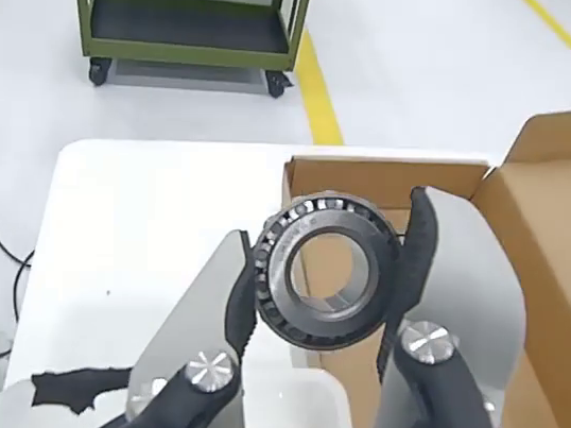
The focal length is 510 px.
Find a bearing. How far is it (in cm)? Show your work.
Pixel: (317, 322)
Edges: (310, 350), (337, 194)
Size in pixels = sqrt((337 - 310)^2 + (350 - 194)^2) = 158 px
Physical size: about 3.8 cm
Distance from the camera = focal length * physical size / size in pixels = 510 * 3.8 / 158 = 12.3 cm
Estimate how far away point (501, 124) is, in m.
1.80
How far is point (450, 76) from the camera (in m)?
1.95
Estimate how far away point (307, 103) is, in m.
1.68
